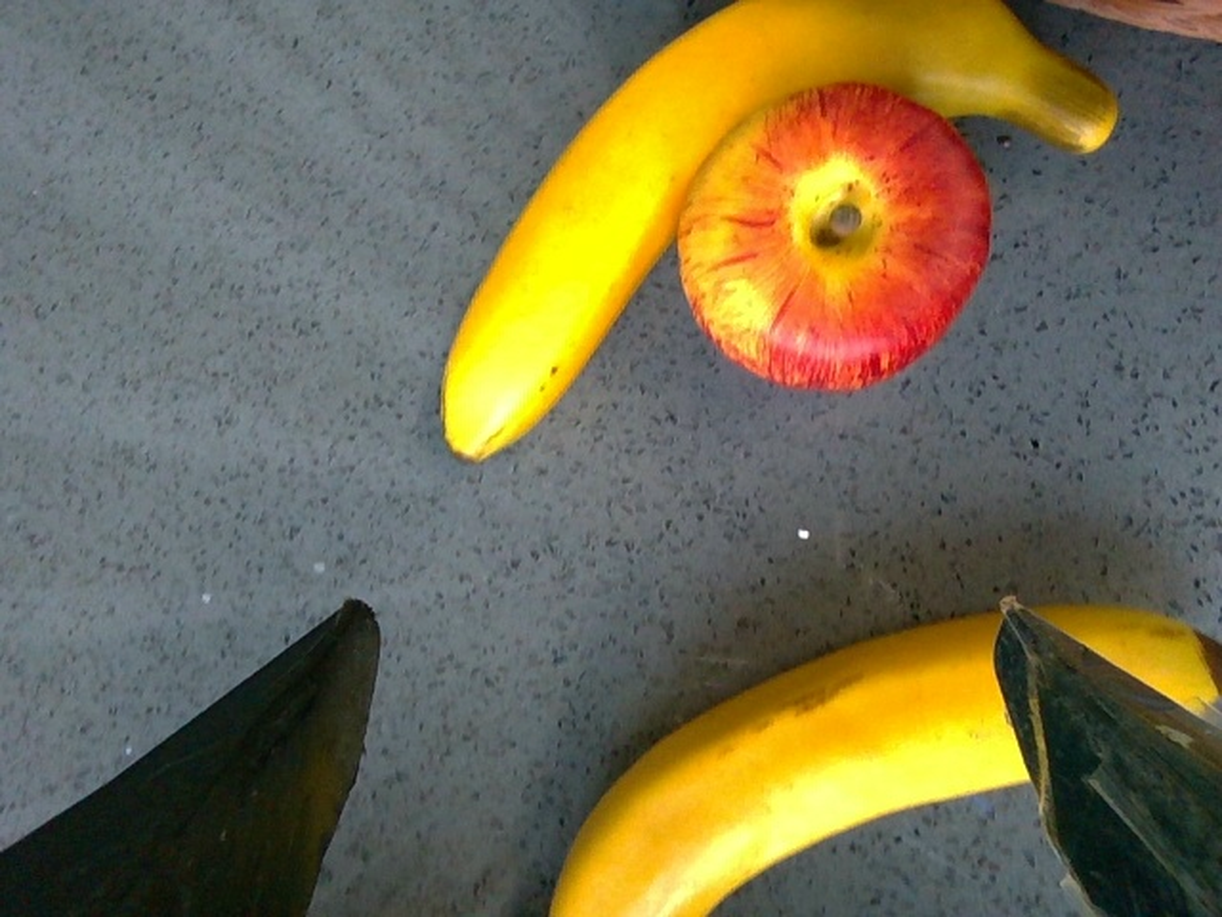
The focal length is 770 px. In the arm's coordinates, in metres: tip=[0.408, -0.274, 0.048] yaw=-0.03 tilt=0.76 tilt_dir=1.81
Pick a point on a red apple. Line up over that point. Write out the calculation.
Red apple: pixel (837, 218)
Going straight down, the gripper lands at: (738, 632)
Error right in the image: about 0.027 m
Error up in the image: about 0.088 m
Image right, in the arm's axes = (cos(yaw), sin(yaw)) = (cos(-0.03), sin(-0.03)) = (1.000, -0.030)
Image up, in the arm's axes = (-sin(yaw), cos(yaw)) = (0.030, 1.000)
Move = error right * image right + error up * image up = 0.027 * (1.000, -0.030) + 0.088 * (0.030, 1.000) = (0.030, 0.087) m
Goal = tip + move = (0.408, -0.274) + (0.030, 0.087) = (0.438, -0.187) m
Distance to move = sqrt(0.030^2 + 0.087^2) = 0.092 m
Lined up already (within 0.02 m)? 0.092 >= 0.02, so no
